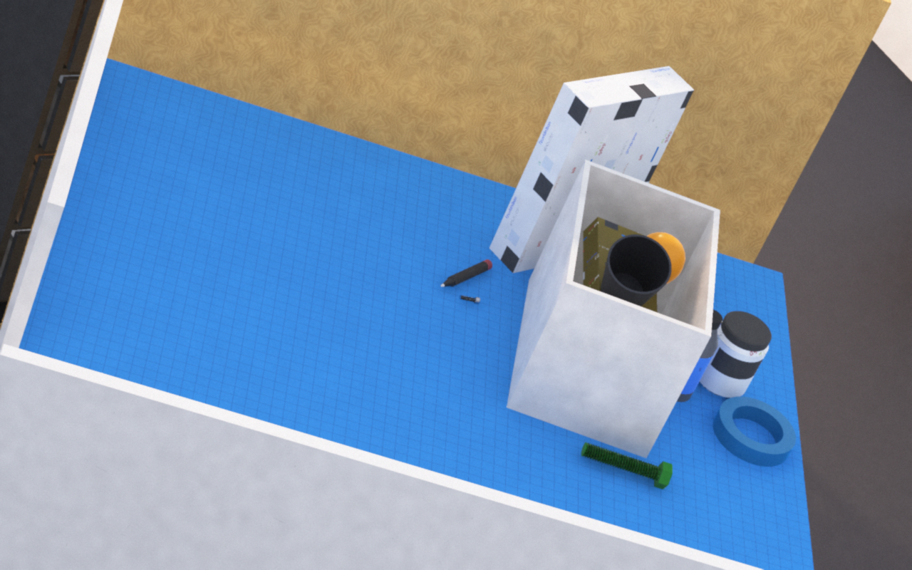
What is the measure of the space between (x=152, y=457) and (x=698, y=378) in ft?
2.820

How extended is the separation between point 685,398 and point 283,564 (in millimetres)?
702

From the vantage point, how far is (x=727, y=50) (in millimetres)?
3887

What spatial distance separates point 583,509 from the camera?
3.313 metres

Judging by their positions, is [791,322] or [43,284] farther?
[791,322]

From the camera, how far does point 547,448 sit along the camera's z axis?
338.3cm

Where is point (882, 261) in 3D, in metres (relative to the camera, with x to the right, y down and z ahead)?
(0.941, -0.051, 5.692)

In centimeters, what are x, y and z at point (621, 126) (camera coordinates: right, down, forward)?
(23.0, -22.0, 357.7)

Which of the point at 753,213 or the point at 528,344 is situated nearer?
the point at 528,344

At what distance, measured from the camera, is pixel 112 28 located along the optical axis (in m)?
3.334

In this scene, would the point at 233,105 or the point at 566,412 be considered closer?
the point at 566,412

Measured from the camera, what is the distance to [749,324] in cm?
358.0

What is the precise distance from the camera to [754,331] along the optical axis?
357.0cm

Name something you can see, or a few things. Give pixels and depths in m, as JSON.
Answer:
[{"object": "cup", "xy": [635, 269], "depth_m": 3.445}]

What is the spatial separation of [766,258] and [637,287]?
6.981 ft

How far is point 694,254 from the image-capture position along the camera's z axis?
3.582 meters

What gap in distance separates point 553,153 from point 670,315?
280 millimetres

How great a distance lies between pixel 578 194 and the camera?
3.486 metres
